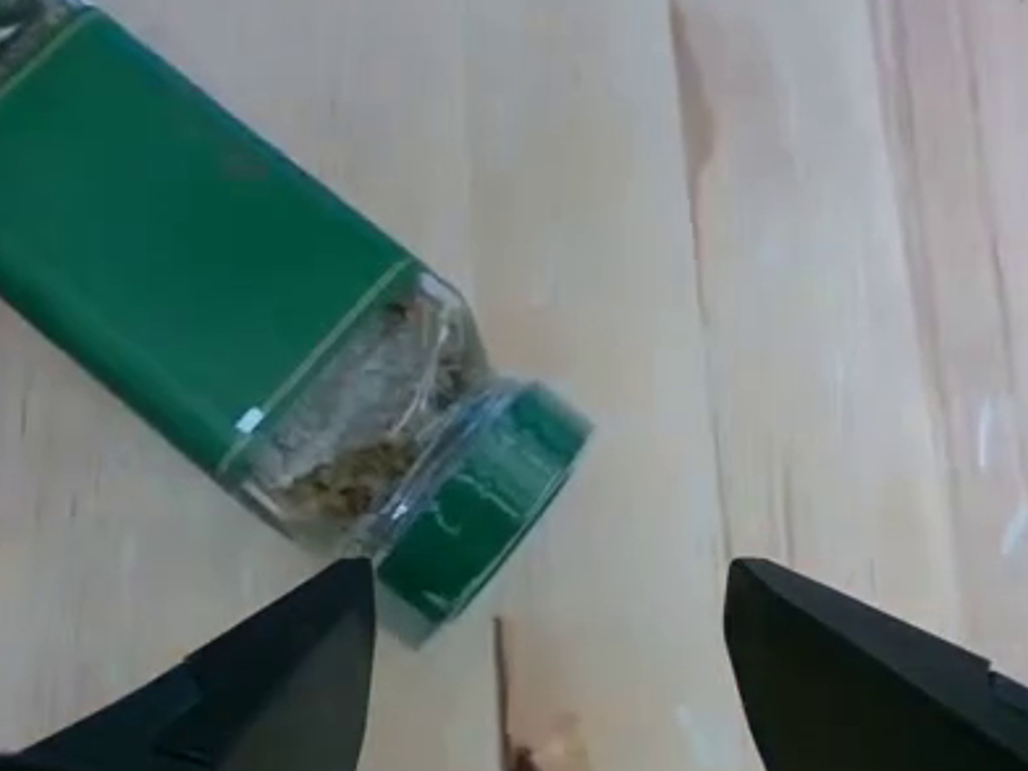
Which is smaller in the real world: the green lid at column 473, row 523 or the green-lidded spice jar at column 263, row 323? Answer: green lid
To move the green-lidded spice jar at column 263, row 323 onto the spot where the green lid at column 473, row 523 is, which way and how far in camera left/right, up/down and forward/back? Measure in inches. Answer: right: 1.1, down: 1.1, forward: 0.1
